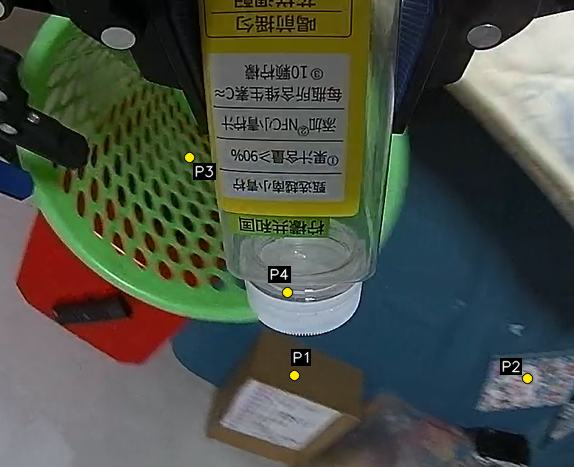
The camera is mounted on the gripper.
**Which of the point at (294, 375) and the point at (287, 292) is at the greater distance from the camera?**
the point at (294, 375)

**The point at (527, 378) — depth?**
~756 millimetres

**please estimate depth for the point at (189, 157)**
~474 millimetres

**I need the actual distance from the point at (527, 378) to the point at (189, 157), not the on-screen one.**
~726 millimetres

